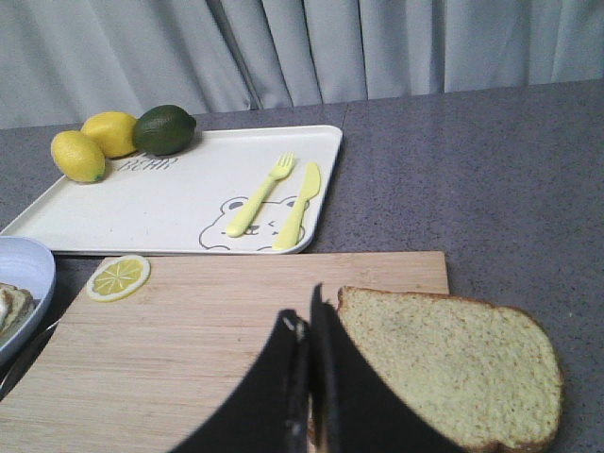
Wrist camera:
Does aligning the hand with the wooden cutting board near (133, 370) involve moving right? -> No
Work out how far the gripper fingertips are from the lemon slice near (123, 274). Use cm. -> 36.4
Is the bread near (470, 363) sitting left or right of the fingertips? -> right
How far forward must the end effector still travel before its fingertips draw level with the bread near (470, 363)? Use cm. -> 14.2
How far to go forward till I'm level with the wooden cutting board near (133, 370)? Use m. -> 0.190
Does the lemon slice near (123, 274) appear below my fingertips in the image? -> No
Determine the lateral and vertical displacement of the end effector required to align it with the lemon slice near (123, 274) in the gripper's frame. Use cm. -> left 17.0, down 13.5
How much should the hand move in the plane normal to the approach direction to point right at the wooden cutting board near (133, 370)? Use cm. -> left 12.9, down 16.1
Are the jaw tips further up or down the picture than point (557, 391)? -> Up
